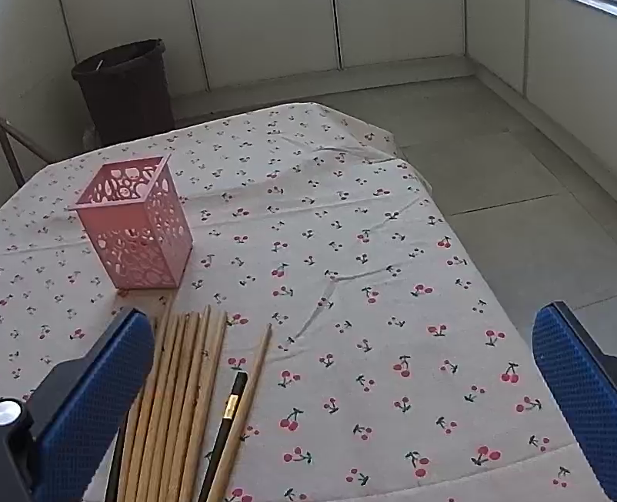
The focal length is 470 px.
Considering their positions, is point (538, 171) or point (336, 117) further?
point (538, 171)

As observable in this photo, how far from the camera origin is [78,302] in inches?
16.84

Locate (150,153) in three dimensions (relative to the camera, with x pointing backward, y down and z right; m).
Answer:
(-0.646, -0.134, -0.229)

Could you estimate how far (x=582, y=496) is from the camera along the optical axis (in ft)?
0.727

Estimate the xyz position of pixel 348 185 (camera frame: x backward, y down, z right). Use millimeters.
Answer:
(-523, -72, 44)

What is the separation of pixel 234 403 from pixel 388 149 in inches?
18.05

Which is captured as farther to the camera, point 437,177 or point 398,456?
point 437,177

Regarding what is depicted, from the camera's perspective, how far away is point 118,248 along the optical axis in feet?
1.319

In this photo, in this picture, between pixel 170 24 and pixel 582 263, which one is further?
pixel 170 24

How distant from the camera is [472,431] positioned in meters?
0.277

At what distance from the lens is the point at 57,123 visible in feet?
3.665

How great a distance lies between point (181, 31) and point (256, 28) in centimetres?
22.0

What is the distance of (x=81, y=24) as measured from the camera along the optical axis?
3.845 ft

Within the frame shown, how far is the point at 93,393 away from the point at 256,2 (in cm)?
133.0

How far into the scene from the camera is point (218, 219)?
1.659 ft

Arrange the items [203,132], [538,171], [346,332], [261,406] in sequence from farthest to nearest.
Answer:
[538,171], [203,132], [346,332], [261,406]

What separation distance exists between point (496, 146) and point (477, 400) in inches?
35.56

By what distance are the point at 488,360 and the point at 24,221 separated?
58.2cm

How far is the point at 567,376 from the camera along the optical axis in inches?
3.60

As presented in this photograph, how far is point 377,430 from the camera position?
0.960 feet

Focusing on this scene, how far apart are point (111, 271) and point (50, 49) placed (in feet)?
3.317

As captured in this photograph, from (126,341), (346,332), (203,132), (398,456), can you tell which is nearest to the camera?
(126,341)

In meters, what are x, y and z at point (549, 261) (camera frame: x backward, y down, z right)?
(-0.740, 0.028, 0.410)
